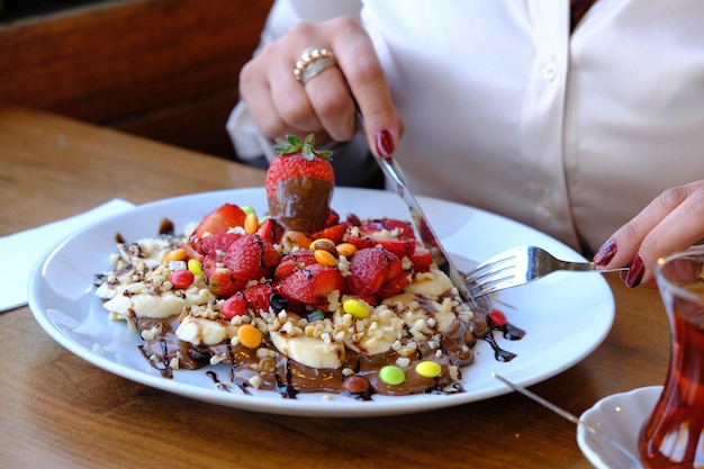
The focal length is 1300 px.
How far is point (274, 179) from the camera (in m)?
0.67
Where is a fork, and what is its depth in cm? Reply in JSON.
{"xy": [521, 270], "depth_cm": 62.5}
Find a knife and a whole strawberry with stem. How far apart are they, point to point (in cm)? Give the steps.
Knife: at (420, 218), depth: about 70.1 cm
Whole strawberry with stem: at (300, 185), depth: about 65.6 cm
Difference across the image: about 6.5 cm
Depth difference = 70.1 - 65.6 = 4.5 cm
Distance = sqrt(difference across the image^2 + depth difference^2) = sqrt(6.5^2 + 4.5^2) = 7.9 cm
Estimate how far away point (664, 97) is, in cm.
71.4
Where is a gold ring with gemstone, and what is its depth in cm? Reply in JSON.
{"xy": [313, 63], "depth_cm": 76.1}
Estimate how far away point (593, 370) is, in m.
0.60
